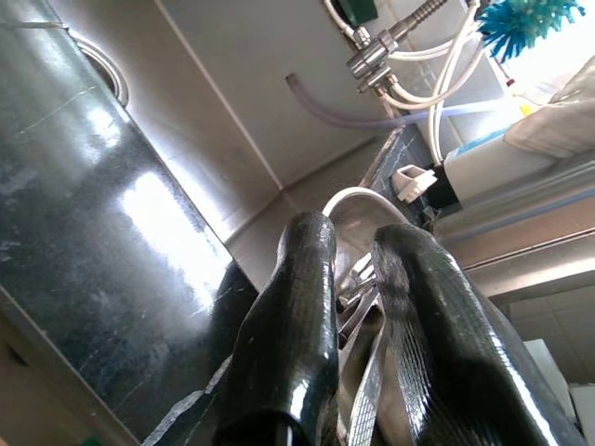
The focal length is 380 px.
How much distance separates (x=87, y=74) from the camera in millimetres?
143

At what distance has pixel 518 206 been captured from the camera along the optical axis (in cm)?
35.1

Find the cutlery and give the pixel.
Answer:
(358, 278)

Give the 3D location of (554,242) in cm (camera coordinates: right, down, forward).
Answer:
(23.3, 2.0, 33.4)

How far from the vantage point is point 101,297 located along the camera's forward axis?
0.383 ft

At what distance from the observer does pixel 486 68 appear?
1.655 ft

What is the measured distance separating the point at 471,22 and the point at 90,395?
0.50 metres

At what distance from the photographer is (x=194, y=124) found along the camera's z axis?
56.0 cm

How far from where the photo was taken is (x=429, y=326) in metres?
0.06

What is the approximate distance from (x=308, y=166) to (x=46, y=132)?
0.51m

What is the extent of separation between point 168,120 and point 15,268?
1.512 feet

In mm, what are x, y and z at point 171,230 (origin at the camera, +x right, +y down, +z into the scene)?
(-50, 4, 147)

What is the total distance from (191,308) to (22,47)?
109mm

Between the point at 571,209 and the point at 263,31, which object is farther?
the point at 263,31

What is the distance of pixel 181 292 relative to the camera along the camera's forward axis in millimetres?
139

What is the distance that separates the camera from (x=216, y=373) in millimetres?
137

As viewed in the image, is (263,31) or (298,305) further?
(263,31)

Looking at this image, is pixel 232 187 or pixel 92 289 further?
pixel 232 187
